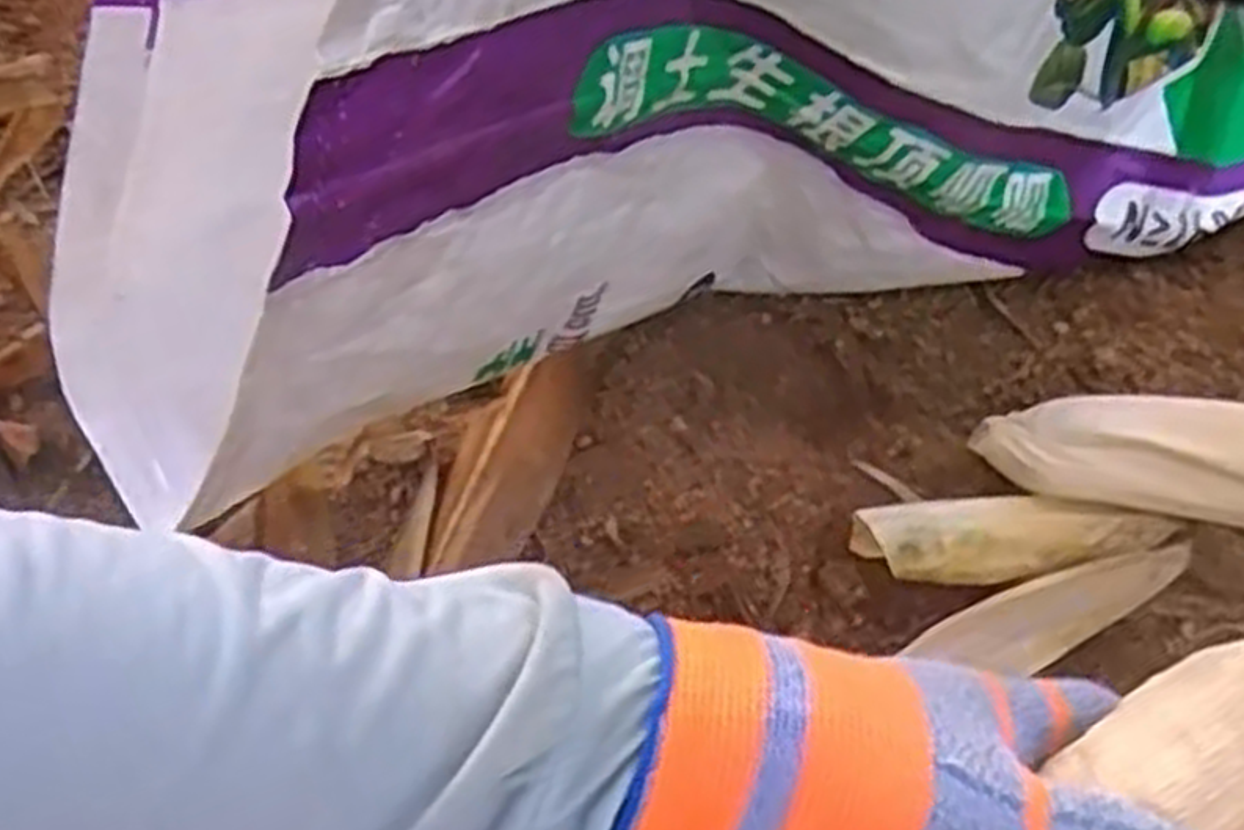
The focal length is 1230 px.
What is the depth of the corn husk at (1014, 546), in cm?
77.5
